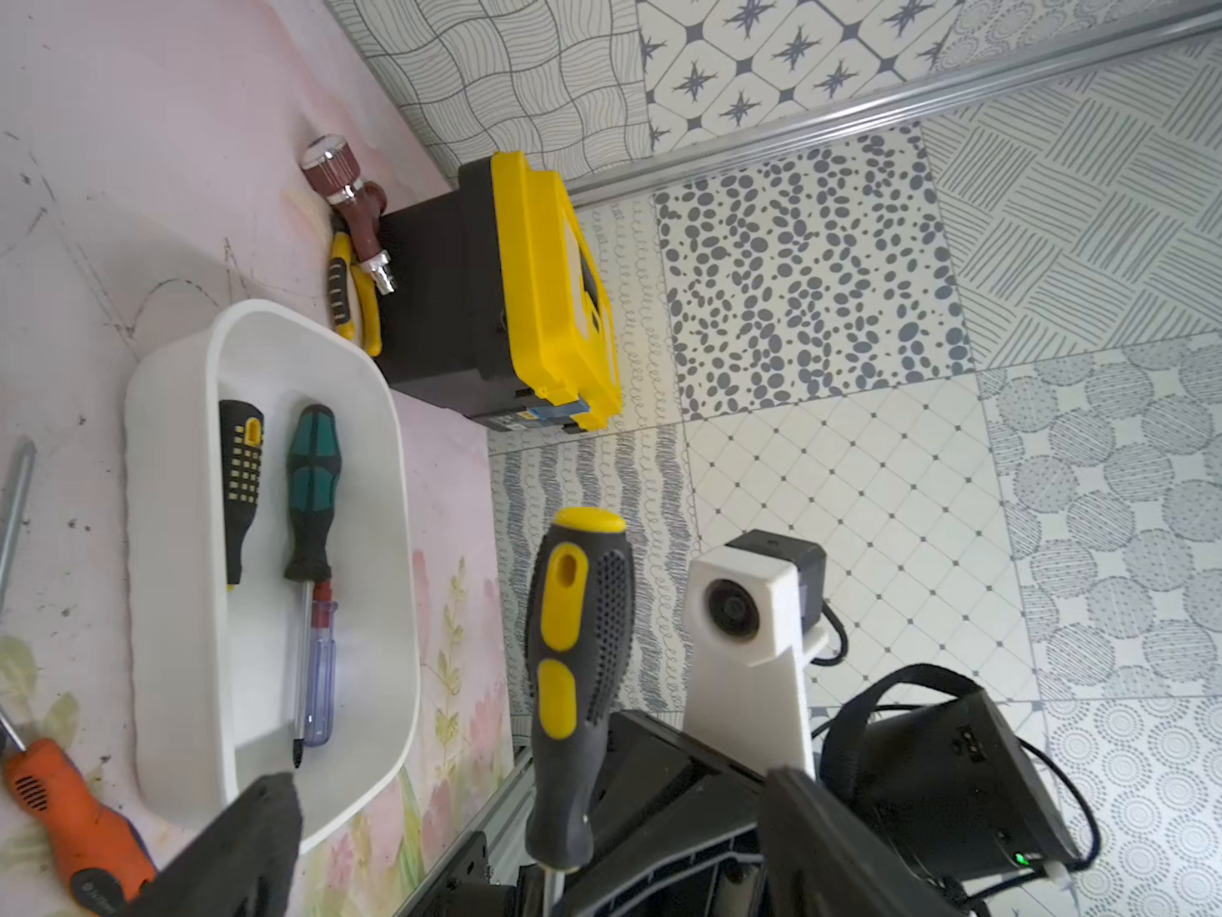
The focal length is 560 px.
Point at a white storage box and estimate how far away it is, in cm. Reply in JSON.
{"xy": [215, 637], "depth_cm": 22.4}
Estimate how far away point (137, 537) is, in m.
0.253
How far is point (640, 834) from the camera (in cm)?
16.8
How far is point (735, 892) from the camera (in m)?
0.178
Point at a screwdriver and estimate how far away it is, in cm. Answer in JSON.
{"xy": [315, 443], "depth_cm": 36.0}
